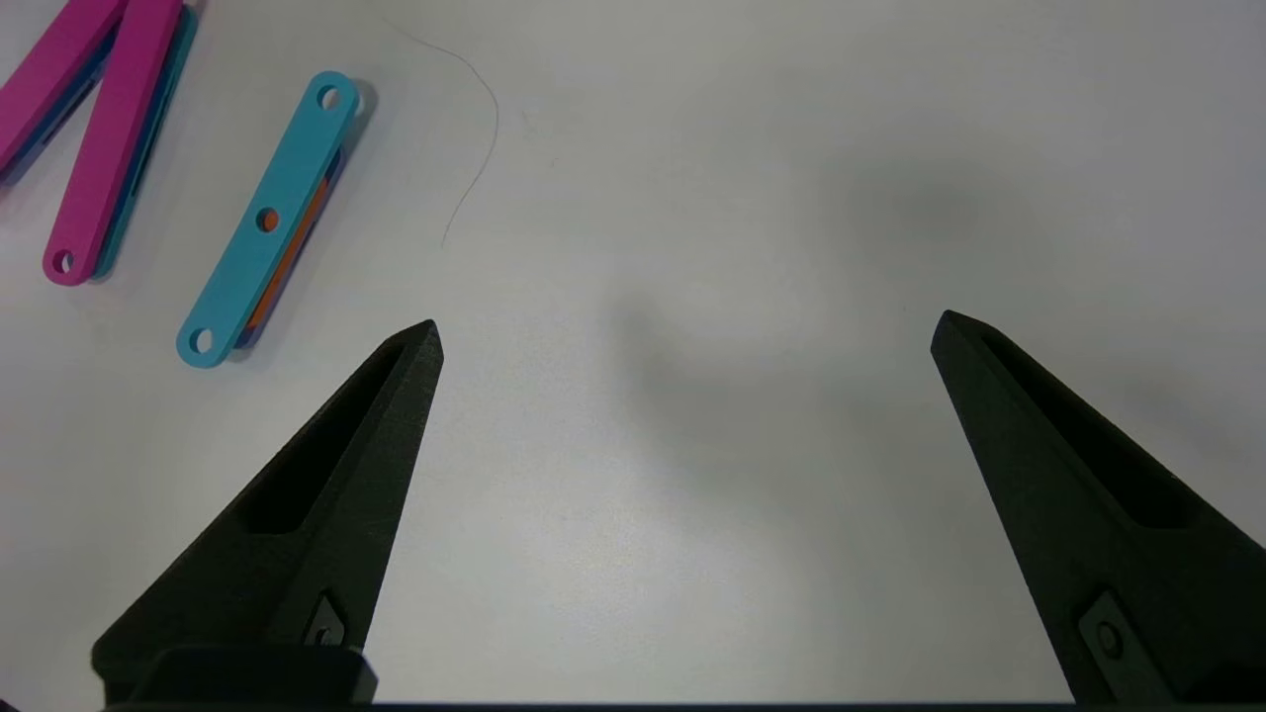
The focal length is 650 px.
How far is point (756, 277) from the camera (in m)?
0.22
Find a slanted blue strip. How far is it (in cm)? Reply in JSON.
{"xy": [310, 144], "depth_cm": 23.2}
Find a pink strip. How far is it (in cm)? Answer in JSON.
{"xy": [90, 184], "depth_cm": 24.5}
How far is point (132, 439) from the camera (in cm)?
24.7
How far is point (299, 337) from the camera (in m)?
0.24
